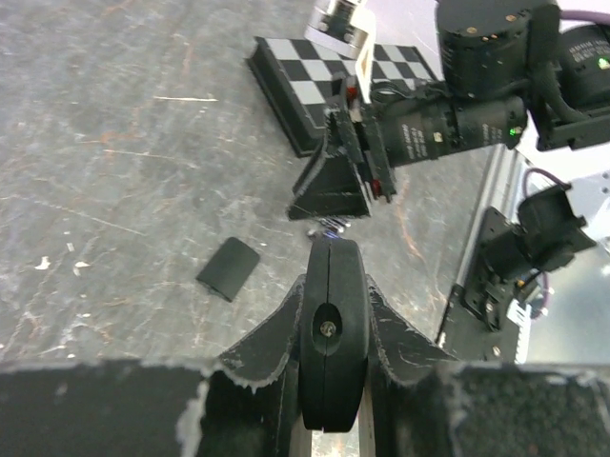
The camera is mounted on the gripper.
Checking: how far is pixel 5,47 from my camera right now in meters? Number only. 0.408
Pixel 459,95 and pixel 141,305: how much farther off is the second one in meters? Number only. 0.076
At what distance from the camera does pixel 295,322 appear in meters? Number only. 0.097
Does pixel 45,31 lie beyond 0.91 m of the camera? Reply YES or NO. NO
